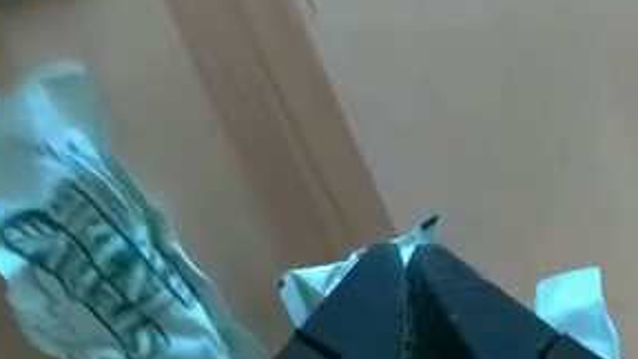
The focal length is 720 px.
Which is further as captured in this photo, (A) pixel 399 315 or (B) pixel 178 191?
(B) pixel 178 191

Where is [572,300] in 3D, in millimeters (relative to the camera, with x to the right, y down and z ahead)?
(42, 20, 119)

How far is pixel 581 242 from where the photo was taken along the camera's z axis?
0.123m

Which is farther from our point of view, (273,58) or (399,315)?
(273,58)

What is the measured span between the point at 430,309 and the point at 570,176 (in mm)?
47

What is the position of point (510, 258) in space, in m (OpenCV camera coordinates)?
(0.033, 0.013, 0.121)

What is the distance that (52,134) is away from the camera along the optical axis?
0.345 feet

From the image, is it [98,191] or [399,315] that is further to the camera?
[98,191]

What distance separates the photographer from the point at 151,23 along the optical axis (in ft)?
0.372

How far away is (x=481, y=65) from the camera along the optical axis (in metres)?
0.120

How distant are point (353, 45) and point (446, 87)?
1.7cm

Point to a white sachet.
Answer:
(317,286)

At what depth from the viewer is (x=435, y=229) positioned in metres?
0.120

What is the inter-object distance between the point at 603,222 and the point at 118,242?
8.0 cm

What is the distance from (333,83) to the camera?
117 mm

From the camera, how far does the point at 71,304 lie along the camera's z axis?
0.105 meters

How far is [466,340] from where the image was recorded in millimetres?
77
